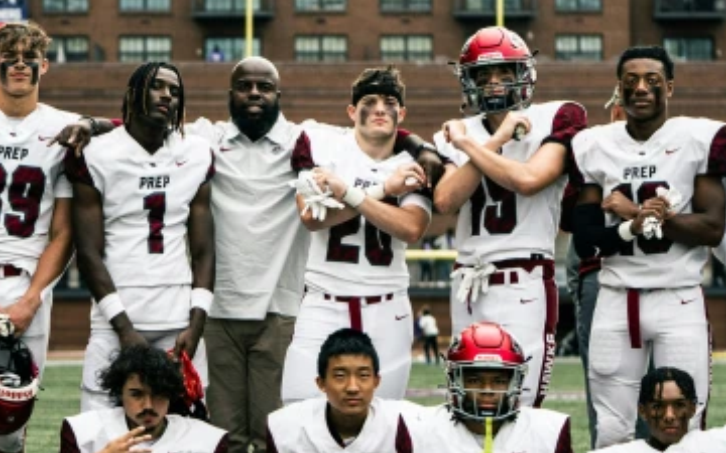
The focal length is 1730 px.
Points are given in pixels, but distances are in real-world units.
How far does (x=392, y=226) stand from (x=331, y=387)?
102 centimetres

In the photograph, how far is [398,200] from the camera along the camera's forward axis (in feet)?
27.2

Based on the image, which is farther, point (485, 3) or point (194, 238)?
point (485, 3)

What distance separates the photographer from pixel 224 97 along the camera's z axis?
48.0 metres

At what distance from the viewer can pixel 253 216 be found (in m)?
8.53

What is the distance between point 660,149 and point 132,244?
254 cm

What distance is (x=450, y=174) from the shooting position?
806 cm

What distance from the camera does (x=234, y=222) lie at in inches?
336

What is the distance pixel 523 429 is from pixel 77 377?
2125 cm

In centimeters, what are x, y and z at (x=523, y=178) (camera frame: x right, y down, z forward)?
(73, -22, 792)

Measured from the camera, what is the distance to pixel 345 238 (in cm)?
827

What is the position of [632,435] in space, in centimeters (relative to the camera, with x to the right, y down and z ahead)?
(127, 99, 817)

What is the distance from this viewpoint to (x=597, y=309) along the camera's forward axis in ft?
26.8

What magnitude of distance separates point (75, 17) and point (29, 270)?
5011 cm

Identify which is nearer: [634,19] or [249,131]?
[249,131]

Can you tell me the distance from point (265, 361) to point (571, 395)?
15.1 m

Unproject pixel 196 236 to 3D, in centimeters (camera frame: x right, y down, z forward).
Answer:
(-80, 5, 835)

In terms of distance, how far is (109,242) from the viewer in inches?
326

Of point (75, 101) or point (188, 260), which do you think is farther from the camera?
point (75, 101)

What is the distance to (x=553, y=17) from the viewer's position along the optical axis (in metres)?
57.0

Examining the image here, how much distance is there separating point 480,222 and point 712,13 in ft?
167
